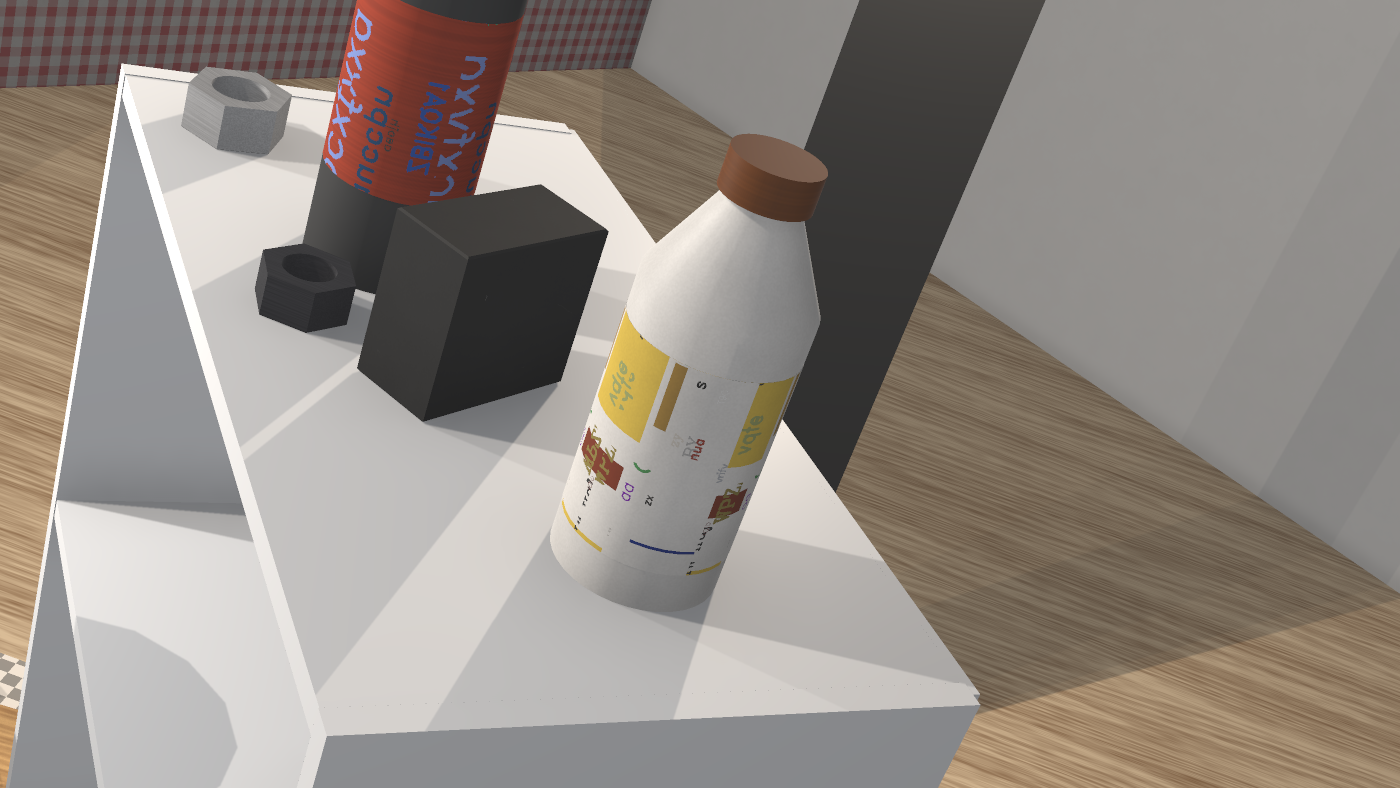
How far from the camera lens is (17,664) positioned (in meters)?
1.113

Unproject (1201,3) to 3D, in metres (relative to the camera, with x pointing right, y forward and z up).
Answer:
(1.021, 3.519, 0.795)

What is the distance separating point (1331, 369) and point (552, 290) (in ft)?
10.263

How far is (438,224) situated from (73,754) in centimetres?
53.9

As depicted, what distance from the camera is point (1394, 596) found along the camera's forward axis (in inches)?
134.37

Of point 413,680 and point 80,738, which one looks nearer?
point 413,680

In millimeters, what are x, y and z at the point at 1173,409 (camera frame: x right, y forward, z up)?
(1015, 3706, -33)

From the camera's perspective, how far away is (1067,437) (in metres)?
3.561

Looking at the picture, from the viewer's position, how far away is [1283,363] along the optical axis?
138.61 inches

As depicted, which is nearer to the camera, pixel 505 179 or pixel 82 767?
pixel 505 179

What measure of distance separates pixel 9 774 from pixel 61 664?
8.9 cm

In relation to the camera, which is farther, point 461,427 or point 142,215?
point 142,215

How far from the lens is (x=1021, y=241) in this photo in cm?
389.9

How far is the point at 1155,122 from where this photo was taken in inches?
142.89

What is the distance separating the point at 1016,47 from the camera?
1.808m

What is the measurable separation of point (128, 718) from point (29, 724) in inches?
8.74

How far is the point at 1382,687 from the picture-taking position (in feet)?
10.157
